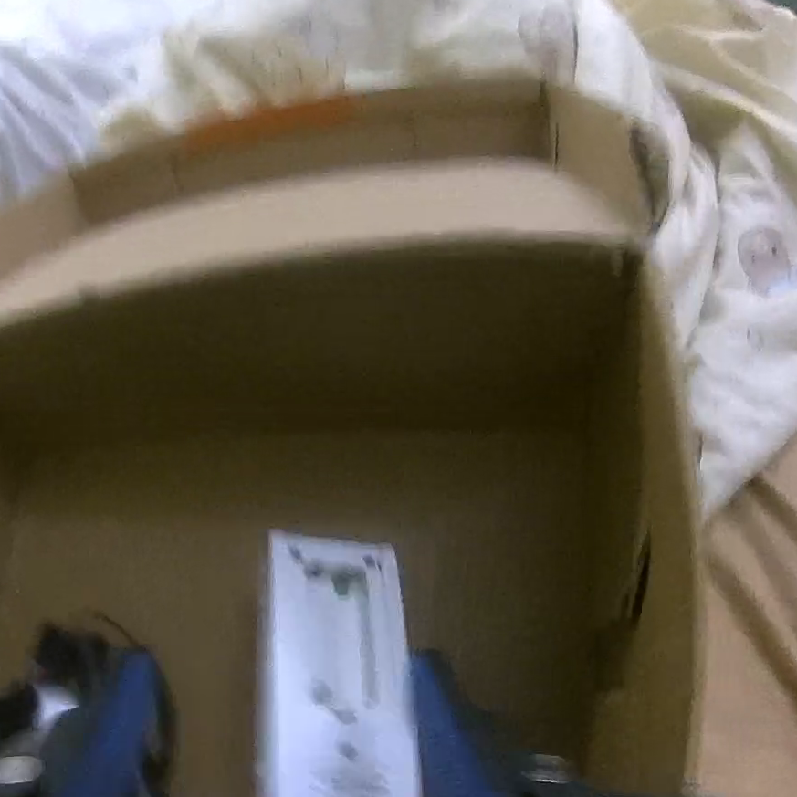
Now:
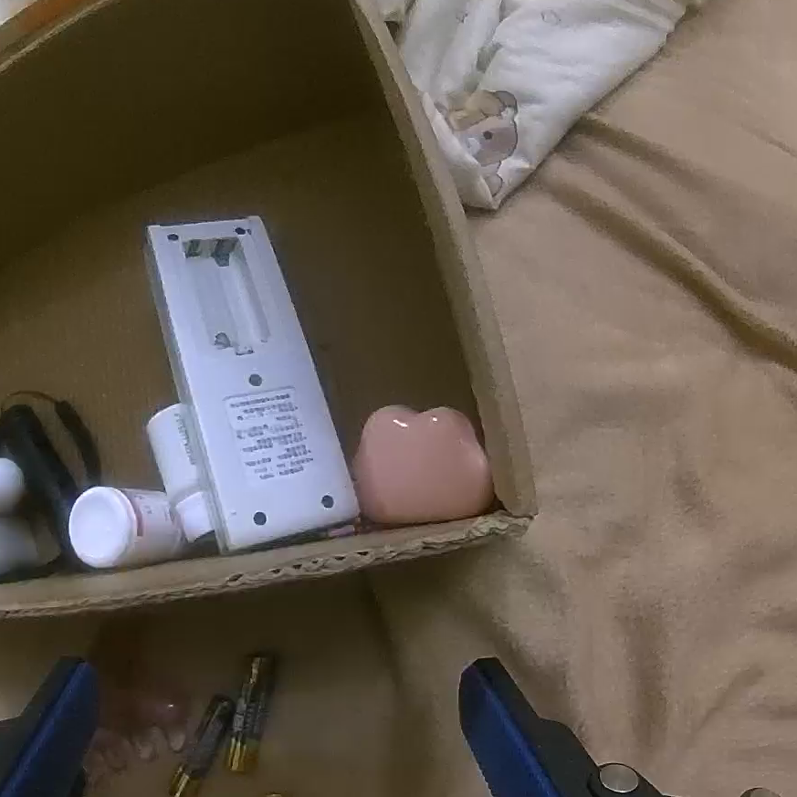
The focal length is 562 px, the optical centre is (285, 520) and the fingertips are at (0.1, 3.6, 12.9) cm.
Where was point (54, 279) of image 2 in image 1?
[160, 492]
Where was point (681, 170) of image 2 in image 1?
out of view
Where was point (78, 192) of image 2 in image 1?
[215, 412]
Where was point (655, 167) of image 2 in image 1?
out of view
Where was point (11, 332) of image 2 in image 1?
[100, 528]
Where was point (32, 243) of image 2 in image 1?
[145, 435]
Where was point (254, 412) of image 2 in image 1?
[338, 787]
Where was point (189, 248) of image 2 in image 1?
[309, 568]
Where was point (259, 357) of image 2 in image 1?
[358, 726]
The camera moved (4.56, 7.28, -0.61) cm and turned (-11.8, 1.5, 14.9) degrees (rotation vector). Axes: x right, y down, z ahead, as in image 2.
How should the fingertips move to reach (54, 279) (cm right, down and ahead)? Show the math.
Match in image 1: (160, 492)
Lens distortion: too large to triangulate
Depth by eye ≈ 24.3 cm
Right of the camera ≈ -11.4 cm
Down from the camera ≈ -11.9 cm
Offset = (right, down, depth) - fingertips = (-11.4, -11.9, 24.3) - (0.1, 3.6, 12.9) = (-11.5, -15.5, 11.4) cm
Between the fingers? no
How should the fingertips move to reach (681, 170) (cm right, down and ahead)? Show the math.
Match in image 1: out of view, so can't triangulate
Depth by eye ≈ 15.4 cm
Right of the camera ≈ 16.3 cm
Down from the camera ≈ -14.4 cm
Offset = (right, down, depth) - fingertips = (16.3, -14.4, 15.4) - (0.1, 3.6, 12.9) = (16.2, -18.0, 2.5) cm
Between the fingers? no
